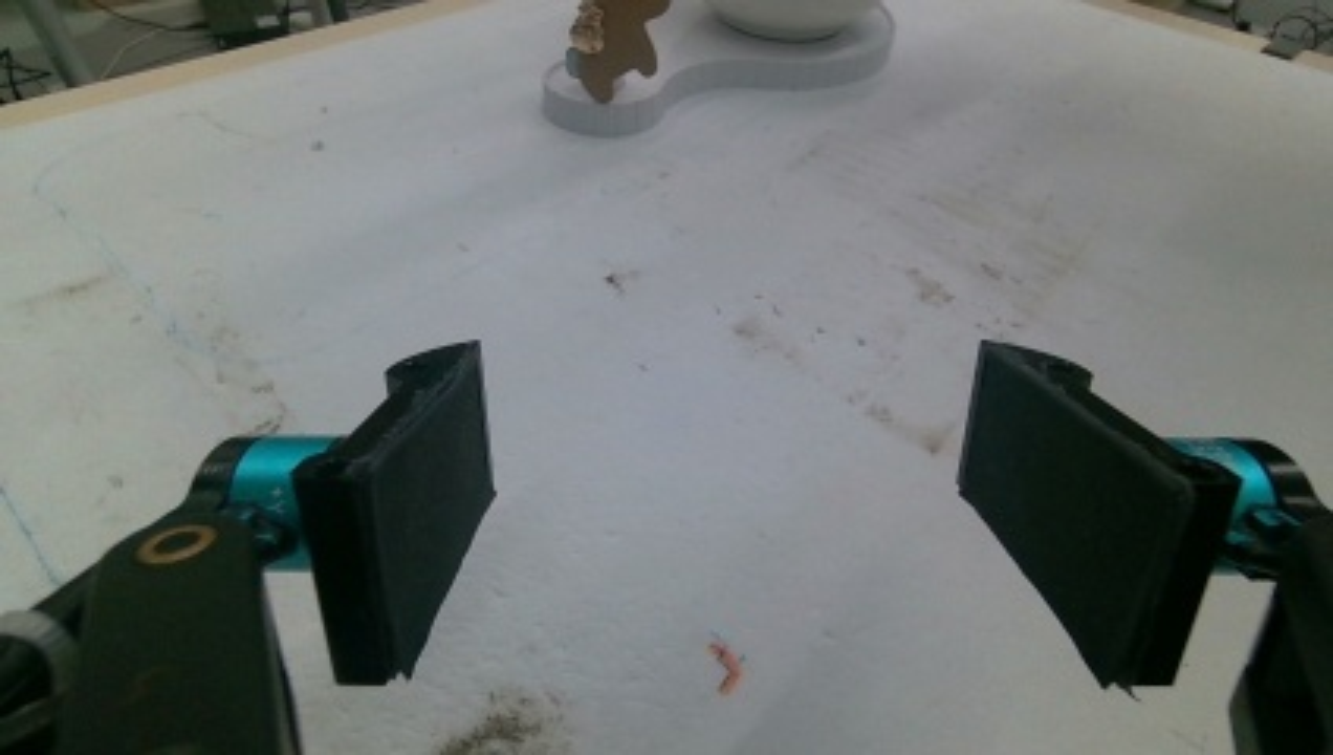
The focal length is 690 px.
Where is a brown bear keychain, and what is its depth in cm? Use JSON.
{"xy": [614, 51], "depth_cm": 28.9}
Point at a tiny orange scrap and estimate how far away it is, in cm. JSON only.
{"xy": [727, 659], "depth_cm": 15.3}
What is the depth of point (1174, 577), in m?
0.070
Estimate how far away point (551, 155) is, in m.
0.299
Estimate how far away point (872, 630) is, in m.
0.160
